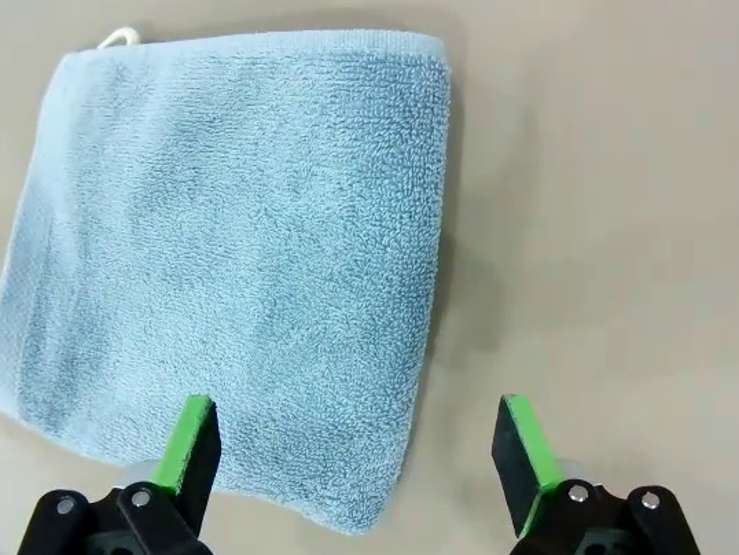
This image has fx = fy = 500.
I need to know which of the spot at column 131, row 139 and the spot at column 731, row 337 is farther from the camera. Tell me briefly.

The spot at column 131, row 139, I'd say.

Do you think the spot at column 736, row 459 or the spot at column 701, row 10 is closer to the camera? Answer in a sentence.

The spot at column 701, row 10 is in front.

I want to know how far the spot at column 540, row 480 is from the camera. (in mm) Tell me briefly.

Around 94 mm.

Is the separation between the spot at column 125, row 224 and the camera under 90 mm? Write 1 for yes and 0 for no.

0

